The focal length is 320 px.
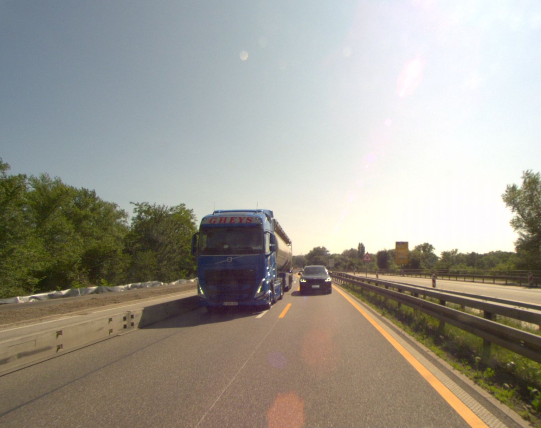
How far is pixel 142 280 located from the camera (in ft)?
108

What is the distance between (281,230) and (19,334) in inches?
445

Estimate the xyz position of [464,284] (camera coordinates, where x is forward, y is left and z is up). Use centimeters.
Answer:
(2985, -2011, -708)

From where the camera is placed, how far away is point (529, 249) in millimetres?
30120

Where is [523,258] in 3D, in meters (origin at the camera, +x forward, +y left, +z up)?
(31.63, -28.37, -4.70)

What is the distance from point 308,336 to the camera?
23.6ft

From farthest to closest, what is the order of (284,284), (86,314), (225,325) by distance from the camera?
(284,284) → (86,314) → (225,325)

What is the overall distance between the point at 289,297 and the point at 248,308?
4694 millimetres

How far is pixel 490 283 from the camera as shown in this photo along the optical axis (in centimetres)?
2968

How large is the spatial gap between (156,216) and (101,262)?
10.4 meters

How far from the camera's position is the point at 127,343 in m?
7.78

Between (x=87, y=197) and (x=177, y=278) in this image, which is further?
(x=87, y=197)

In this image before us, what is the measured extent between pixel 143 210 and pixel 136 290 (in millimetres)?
18119

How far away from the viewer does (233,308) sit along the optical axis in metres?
10.8

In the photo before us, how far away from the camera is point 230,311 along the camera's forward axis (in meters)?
12.7

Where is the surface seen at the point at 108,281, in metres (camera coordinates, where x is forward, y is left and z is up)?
(27.10, 12.59, -5.57)

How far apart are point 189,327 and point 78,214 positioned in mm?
77557

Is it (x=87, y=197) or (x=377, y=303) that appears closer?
(x=377, y=303)

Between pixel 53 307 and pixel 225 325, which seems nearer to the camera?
pixel 225 325

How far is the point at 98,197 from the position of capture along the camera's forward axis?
83551 millimetres

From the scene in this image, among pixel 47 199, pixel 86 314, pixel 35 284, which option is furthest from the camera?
pixel 47 199

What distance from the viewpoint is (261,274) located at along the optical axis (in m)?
10.9

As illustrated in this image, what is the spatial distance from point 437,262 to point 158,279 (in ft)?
147
